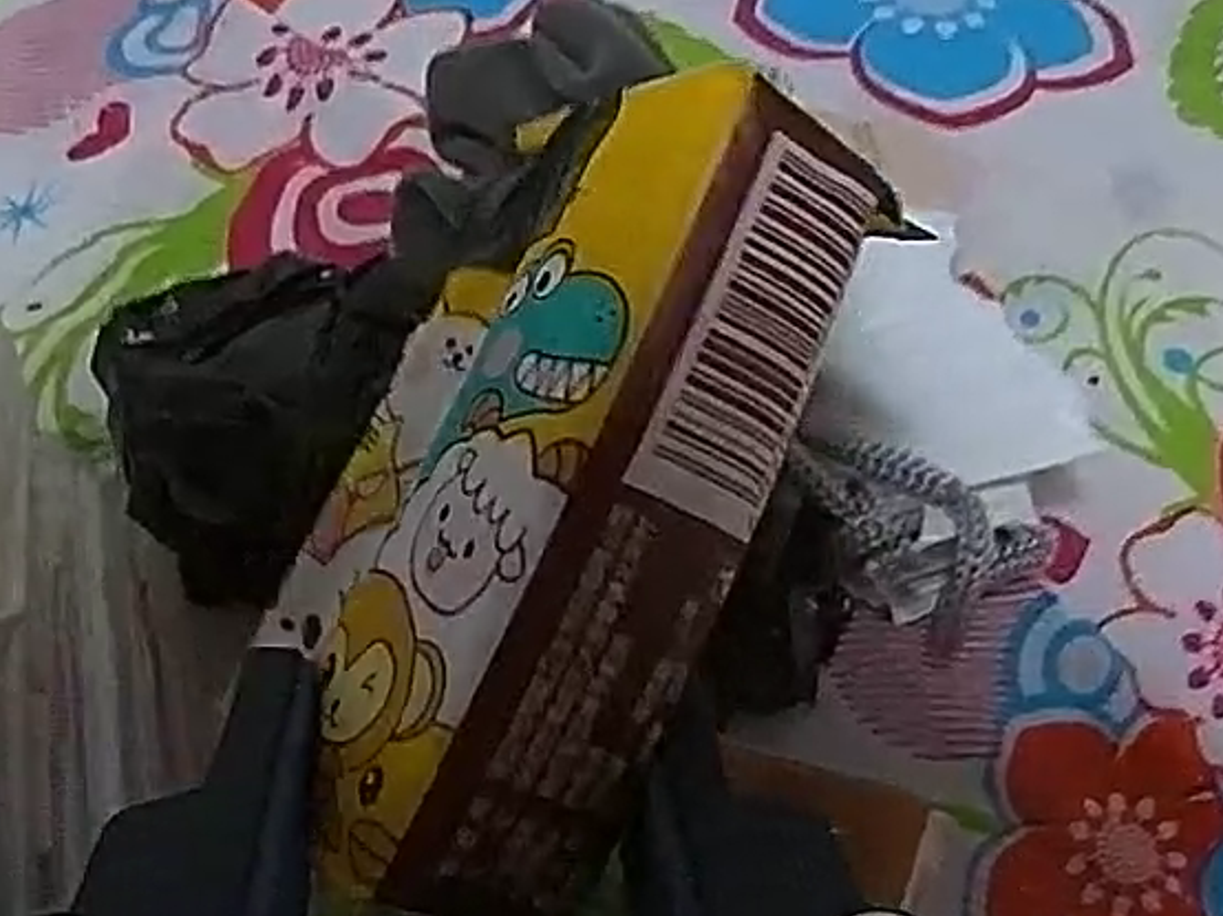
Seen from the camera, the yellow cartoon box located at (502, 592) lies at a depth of 10 cm.
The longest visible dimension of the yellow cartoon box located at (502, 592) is 7 cm.
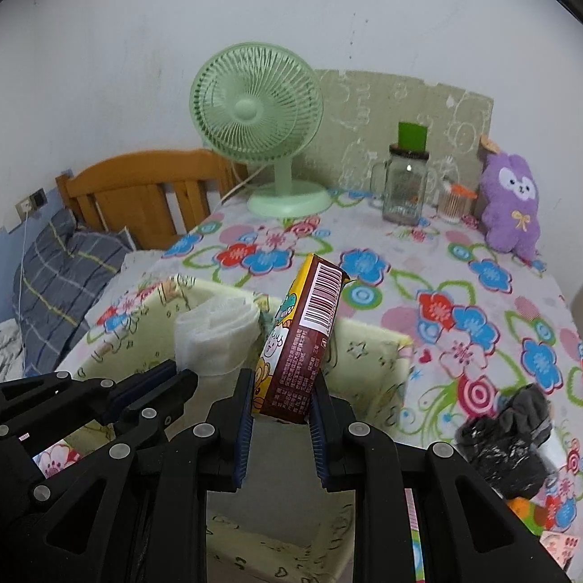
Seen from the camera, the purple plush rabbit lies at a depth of 36 cm.
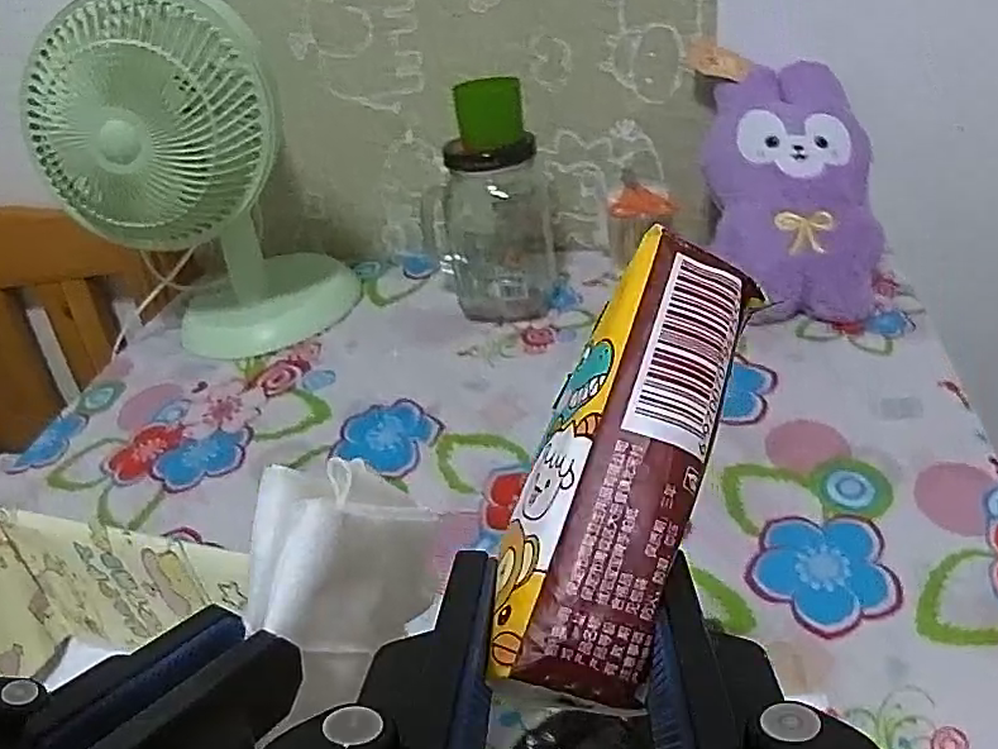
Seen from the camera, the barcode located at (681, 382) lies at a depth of 11 cm.
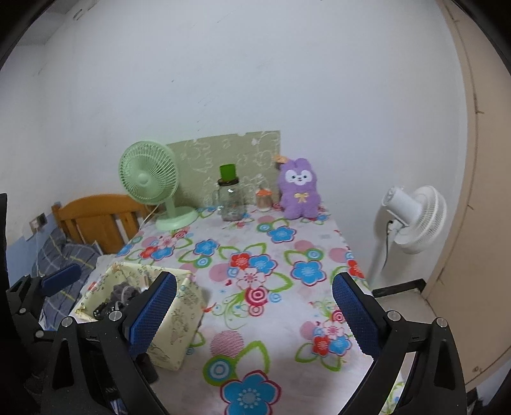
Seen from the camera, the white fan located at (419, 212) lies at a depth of 54 cm.
